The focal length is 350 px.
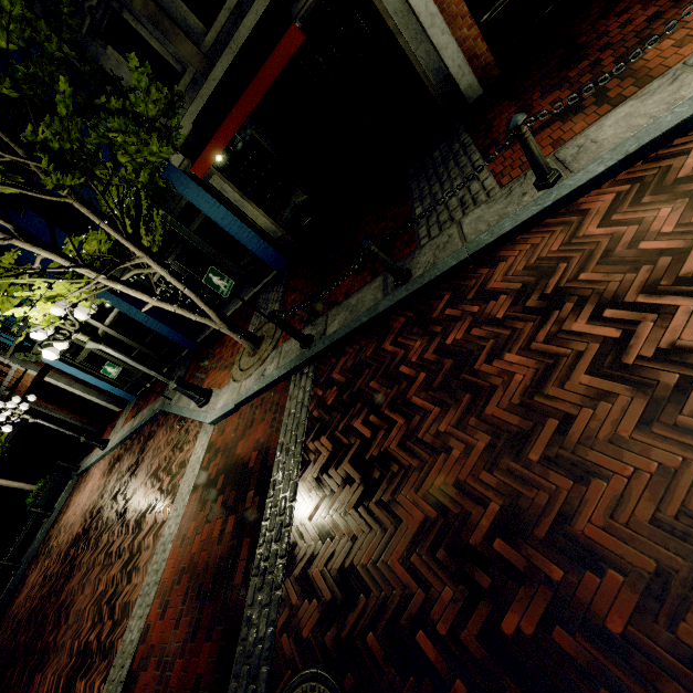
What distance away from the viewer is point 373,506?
3438mm

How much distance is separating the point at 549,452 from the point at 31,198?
41.2 ft

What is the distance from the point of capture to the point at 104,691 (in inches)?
195

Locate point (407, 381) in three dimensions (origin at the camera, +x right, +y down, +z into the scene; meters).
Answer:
(0.70, 0.41, 4.05)

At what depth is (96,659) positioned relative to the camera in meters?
5.61

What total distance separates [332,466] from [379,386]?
111cm

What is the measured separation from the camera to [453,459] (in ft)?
10.2

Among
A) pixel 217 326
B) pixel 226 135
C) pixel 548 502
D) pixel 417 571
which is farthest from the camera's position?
pixel 217 326

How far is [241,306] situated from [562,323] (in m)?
9.29

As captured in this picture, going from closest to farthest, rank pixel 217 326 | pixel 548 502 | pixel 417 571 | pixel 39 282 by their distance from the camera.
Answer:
pixel 548 502, pixel 417 571, pixel 39 282, pixel 217 326

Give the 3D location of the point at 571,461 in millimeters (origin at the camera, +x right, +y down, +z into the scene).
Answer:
(1566, 800, 2462)

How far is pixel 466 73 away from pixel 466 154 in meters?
2.08

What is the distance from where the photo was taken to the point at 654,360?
8.01 feet

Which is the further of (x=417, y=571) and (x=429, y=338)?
(x=429, y=338)

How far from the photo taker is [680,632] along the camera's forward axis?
174 cm

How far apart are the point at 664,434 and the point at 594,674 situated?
139 centimetres

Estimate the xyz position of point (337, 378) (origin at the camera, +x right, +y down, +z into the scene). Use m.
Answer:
(-0.13, 0.47, 5.10)

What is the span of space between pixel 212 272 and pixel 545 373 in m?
4.27

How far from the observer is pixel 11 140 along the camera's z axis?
17.0 ft

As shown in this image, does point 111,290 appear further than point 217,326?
Yes

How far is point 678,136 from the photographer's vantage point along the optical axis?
326 cm

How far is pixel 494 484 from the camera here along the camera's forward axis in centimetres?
274

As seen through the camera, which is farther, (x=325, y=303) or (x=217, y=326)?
(x=217, y=326)
